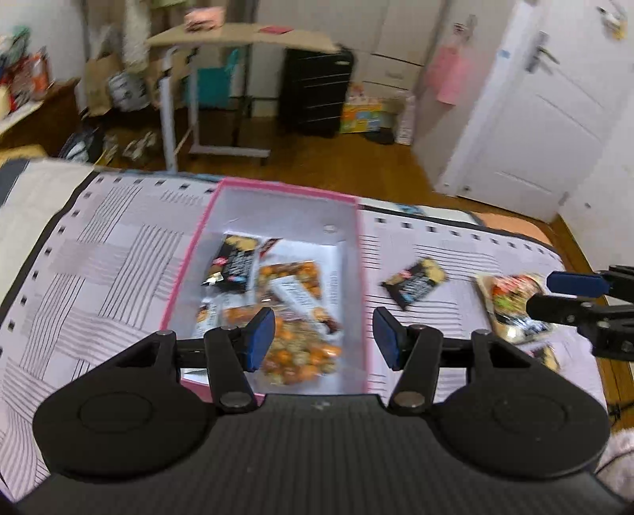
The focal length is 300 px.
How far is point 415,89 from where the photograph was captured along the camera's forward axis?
62.88 inches

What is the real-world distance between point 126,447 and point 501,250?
0.67m

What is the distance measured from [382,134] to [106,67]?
165.8 centimetres

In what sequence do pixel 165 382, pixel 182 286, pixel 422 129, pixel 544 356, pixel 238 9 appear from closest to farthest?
pixel 165 382, pixel 182 286, pixel 544 356, pixel 238 9, pixel 422 129

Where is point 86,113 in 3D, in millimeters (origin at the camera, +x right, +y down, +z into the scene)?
(-1336, -749, 1169)

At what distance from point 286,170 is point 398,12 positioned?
3.641ft

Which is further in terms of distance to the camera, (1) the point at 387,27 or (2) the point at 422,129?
(2) the point at 422,129

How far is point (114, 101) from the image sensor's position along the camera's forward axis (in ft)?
3.71

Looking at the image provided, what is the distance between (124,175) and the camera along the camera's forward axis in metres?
0.52

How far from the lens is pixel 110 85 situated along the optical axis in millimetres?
1045

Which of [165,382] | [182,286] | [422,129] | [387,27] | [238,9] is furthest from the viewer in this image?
[422,129]

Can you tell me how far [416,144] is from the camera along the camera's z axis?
1.65m

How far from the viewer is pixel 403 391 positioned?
2.50 inches

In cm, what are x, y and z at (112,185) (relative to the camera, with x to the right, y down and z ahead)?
(-42.8, -12.2, 49.3)

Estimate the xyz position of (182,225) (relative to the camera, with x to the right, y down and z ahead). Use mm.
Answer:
(-229, -32, 454)

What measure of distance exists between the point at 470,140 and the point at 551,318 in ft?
4.25

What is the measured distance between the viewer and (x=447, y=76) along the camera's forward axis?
117.0 cm

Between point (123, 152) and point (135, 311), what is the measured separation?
1.20 m

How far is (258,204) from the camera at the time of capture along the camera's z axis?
42.9cm

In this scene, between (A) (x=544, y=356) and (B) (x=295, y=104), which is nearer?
(A) (x=544, y=356)

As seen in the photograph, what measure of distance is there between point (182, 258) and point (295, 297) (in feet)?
0.64

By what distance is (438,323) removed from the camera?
16.39 inches

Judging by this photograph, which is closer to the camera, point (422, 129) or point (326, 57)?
point (326, 57)
